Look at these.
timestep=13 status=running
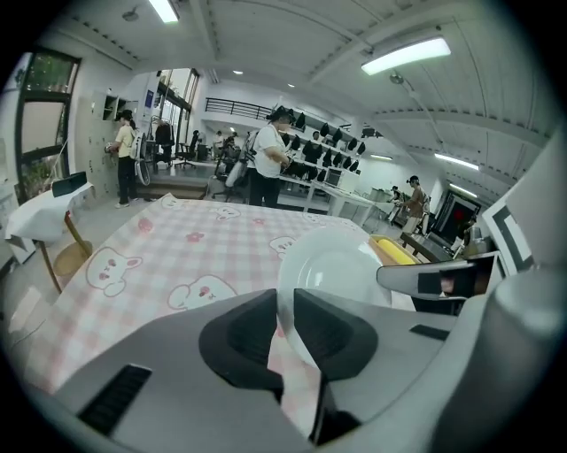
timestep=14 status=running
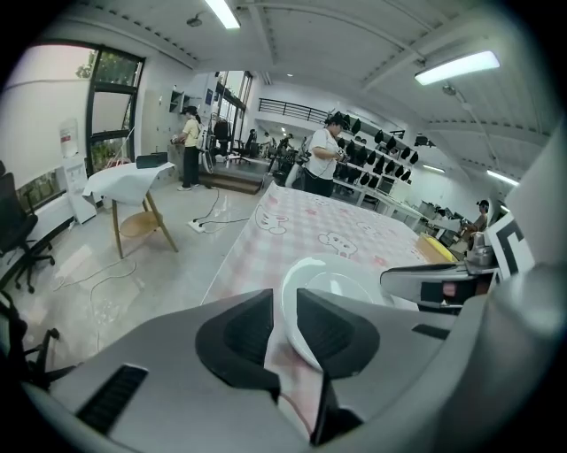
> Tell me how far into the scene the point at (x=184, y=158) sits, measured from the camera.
6.4 feet
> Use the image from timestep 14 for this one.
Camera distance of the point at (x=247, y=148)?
13.2 feet
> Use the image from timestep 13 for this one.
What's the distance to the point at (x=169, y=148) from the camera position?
9.7 feet
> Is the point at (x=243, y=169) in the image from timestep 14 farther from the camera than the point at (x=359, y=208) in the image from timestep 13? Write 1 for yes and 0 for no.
1
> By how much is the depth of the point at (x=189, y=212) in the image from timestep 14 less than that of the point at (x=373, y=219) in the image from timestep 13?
5.7 feet
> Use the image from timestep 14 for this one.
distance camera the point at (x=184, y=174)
6.8 feet
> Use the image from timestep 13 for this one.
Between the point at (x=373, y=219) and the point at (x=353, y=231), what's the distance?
11.8 feet
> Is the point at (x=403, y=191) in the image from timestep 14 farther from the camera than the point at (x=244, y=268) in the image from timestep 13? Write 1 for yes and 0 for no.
1
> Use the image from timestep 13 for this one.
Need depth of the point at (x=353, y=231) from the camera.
1.5 feet
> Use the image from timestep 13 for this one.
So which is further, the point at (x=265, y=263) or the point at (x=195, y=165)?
the point at (x=195, y=165)
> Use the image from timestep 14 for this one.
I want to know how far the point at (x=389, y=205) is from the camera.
4.4 feet
